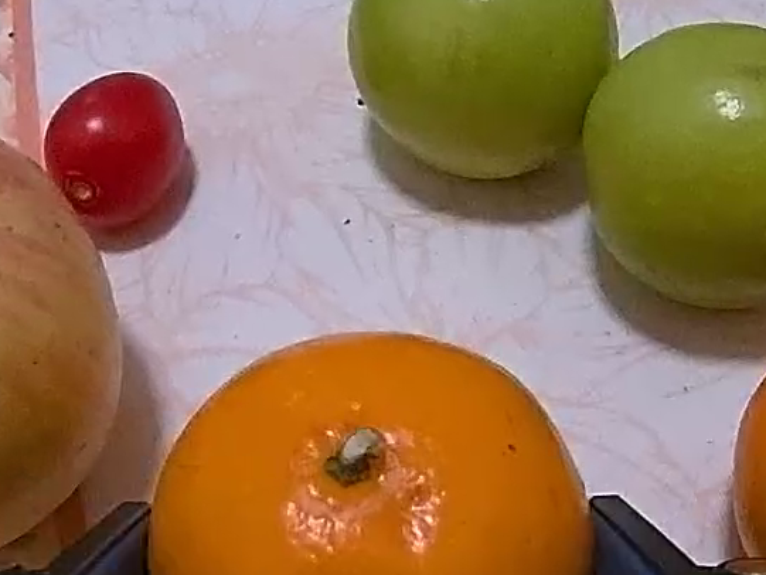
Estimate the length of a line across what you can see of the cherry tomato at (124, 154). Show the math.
Real span ≈ 3.0 cm
Edges: (77, 89), (159, 202)
Span in pixels = √((159 - 77)² + (202 - 89)²) = 140 px
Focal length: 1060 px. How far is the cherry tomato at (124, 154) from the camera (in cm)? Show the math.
Depth = focal length · real span / span in pixels = 1060 · 3.0 / 140 = 22.7 cm
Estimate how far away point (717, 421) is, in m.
0.183
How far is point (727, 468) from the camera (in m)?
0.177
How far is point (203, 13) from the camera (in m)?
0.273
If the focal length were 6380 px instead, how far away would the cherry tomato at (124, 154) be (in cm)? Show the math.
Depth = focal length · real span / span in pixels = 6380 · 3.0 / 140 = 136.7 cm
